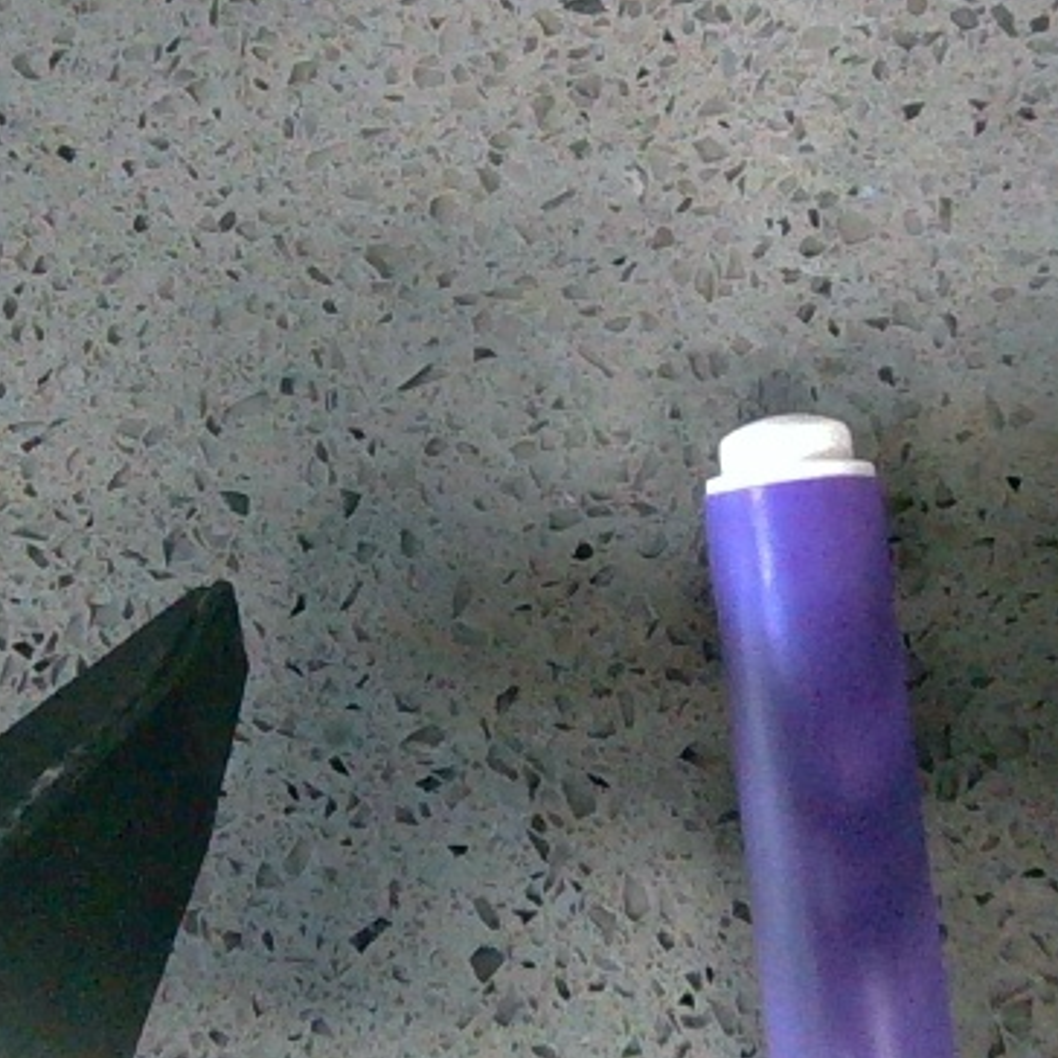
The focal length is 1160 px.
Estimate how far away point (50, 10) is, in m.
0.13
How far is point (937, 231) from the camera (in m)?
0.11
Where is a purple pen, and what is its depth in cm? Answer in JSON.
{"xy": [824, 783], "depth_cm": 9.3}
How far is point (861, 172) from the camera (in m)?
0.11
